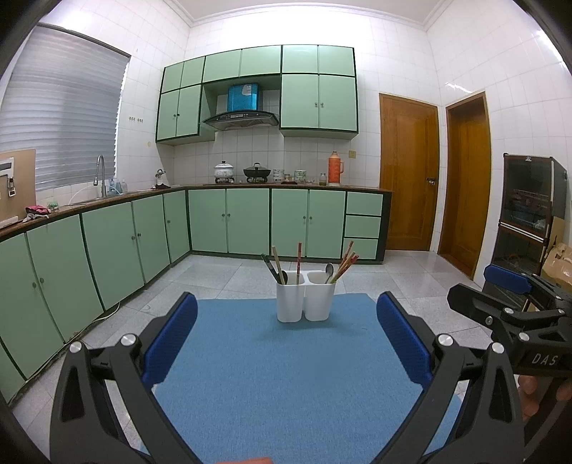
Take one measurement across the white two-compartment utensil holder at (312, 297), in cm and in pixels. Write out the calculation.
Physical size ≈ 14.2 cm
Edges: (276, 296), (333, 295)
Apparent size = √((333 - 276)² + (296 - 295)²) = 57 px
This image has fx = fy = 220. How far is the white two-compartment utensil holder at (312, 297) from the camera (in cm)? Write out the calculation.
Distance from the camera = focal length · physical size / apparent size = 220 · 14.2 / 57 = 54.8 cm
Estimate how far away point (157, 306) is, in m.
1.311
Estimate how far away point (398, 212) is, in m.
2.526
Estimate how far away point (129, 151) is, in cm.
172.6
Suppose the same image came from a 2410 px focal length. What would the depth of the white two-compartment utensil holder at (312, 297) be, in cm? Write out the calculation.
Distance from the camera = focal length · physical size / apparent size = 2410 · 14.2 / 57 = 600.4 cm
